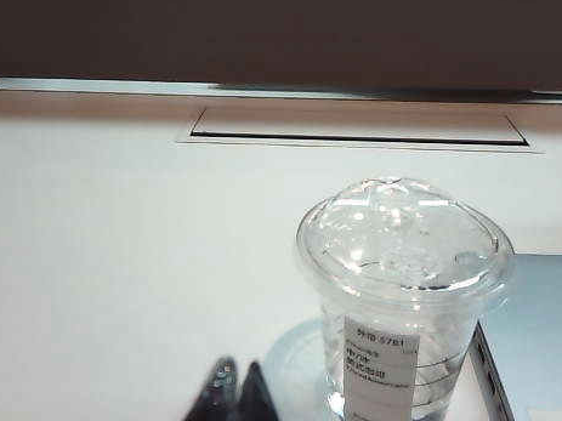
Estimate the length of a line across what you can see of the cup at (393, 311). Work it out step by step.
Actual size ≈ 7.6 cm
Edge pixels: (308, 270), (466, 346)
Size in the image = √((466 - 308)² + (346 - 270)²) = 175 px
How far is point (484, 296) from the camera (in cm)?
21.2
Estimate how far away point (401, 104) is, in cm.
73.7
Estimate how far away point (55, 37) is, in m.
0.706
